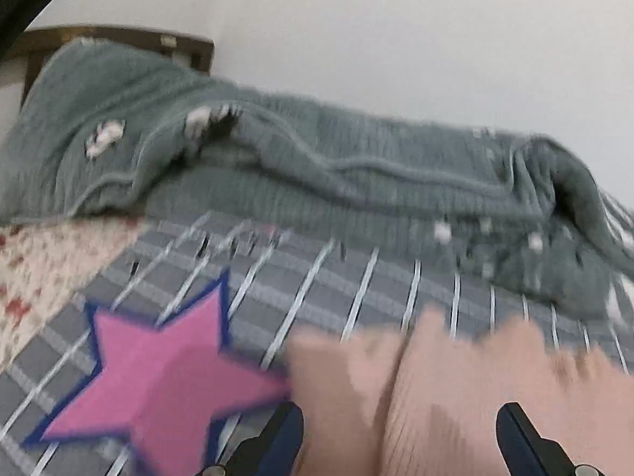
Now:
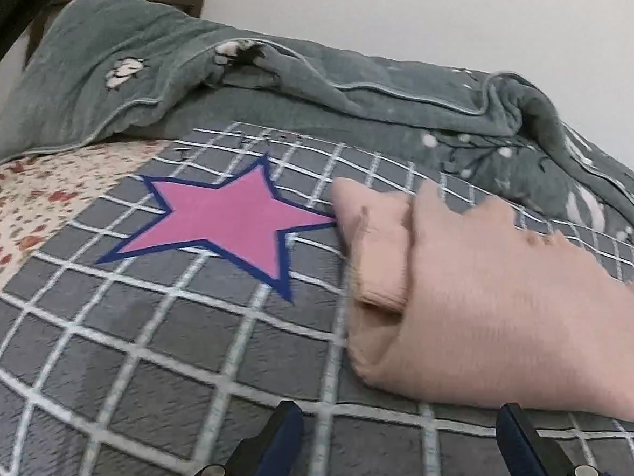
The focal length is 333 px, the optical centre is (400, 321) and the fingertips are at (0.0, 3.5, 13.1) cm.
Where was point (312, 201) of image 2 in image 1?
[270, 353]
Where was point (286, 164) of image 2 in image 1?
[247, 291]
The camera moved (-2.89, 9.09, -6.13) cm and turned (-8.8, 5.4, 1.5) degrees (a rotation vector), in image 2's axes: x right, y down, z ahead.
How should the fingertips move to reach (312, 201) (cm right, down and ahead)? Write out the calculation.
Same point in image 1: (270, 353)
Lens distortion: too large to triangulate
Depth by eye ≈ 25.8 cm
Right of the camera ≈ -7.3 cm
Down from the camera ≈ -10.0 cm
Offset = (right, down, depth) − fingertips = (-7.3, -10.0, 25.8) − (0.0, 3.5, 13.1) = (-7.3, -13.5, 12.7) cm
Between the fingers? no
